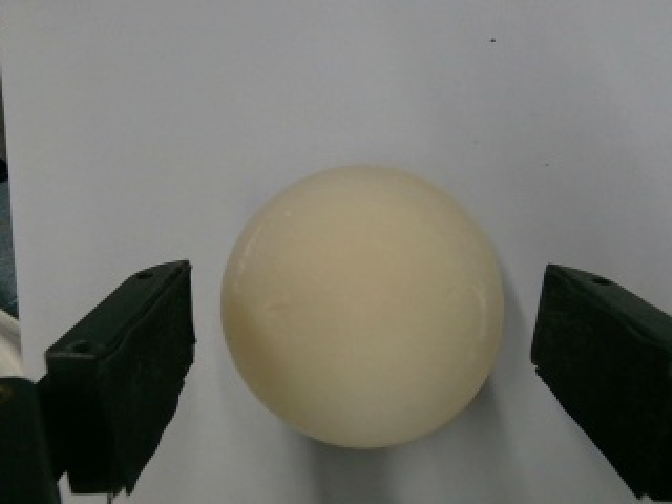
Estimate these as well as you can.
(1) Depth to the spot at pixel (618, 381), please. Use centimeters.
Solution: Approx. 7.2 centimeters.
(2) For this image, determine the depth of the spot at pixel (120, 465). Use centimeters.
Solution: Approx. 6.1 centimeters.
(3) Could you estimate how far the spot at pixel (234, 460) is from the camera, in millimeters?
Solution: Approx. 128 millimeters.
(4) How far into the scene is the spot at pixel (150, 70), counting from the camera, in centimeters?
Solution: Approx. 16.1 centimeters.
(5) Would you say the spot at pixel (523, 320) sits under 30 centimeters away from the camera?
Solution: Yes.
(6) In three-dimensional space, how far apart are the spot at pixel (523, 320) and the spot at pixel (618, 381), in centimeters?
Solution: Approx. 5.9 centimeters.
